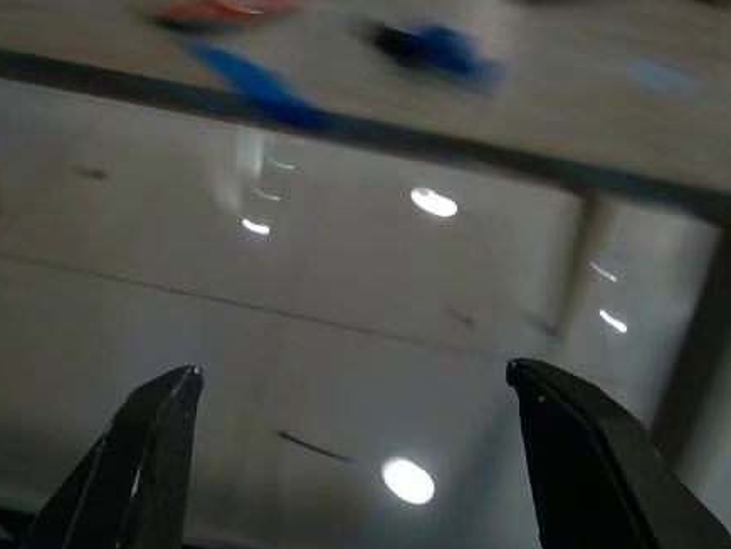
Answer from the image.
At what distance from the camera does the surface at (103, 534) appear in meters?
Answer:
approx. 0.069 meters
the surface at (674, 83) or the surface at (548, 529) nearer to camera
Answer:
the surface at (548, 529)
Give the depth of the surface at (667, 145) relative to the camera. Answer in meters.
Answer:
approx. 0.345 meters
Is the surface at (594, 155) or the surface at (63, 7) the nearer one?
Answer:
the surface at (594, 155)
